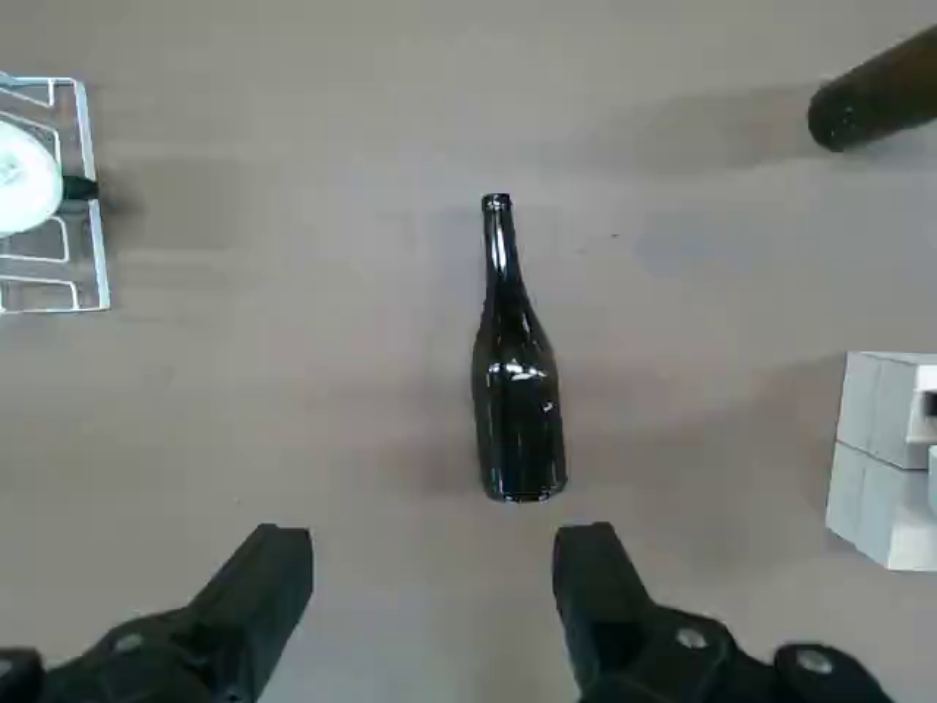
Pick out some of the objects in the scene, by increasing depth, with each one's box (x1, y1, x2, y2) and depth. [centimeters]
1. dark glass bottle: [808, 26, 937, 151], 46.4 cm
2. white round object: [0, 120, 63, 237], 46.8 cm
3. white box: [854, 457, 937, 571], 52.8 cm
4. dark glass bottle: [471, 193, 568, 502], 52.9 cm
5. white wire rack: [0, 72, 111, 313], 58.3 cm
6. white box: [826, 442, 870, 543], 59.5 cm

